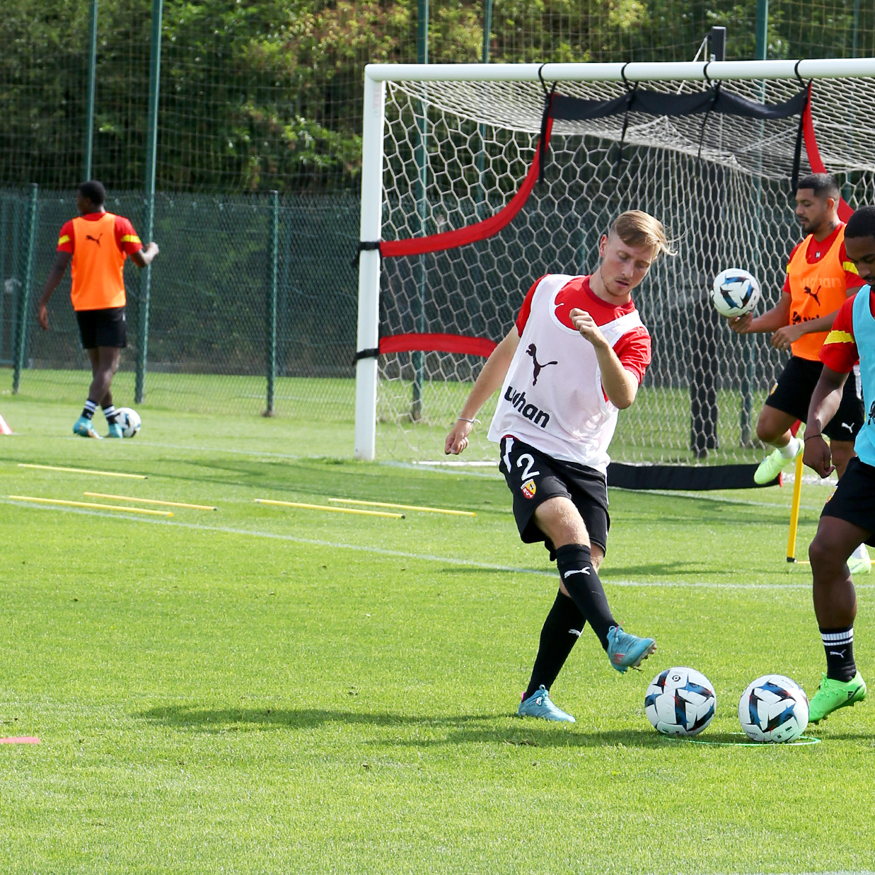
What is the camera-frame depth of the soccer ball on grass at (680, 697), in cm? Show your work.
Opposite edges: (644, 701), (716, 701)
True size across the view ≈ 23.6 cm
Apparent size = 716 − 644 = 72 px
Focal length ≈ 3440 px
Distance from the camera = focal length × true size / apparent size = 3440 × 23.6 / 72 = 1127.6 cm
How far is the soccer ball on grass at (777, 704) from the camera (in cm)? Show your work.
Opposite edges: (738, 709), (808, 709)
True size across the view ≈ 23.0 cm
Apparent size = 808 − 738 = 70 px
Distance from the camera = focal length × true size / apparent size = 3440 × 23.0 / 70 = 1130.3 cm
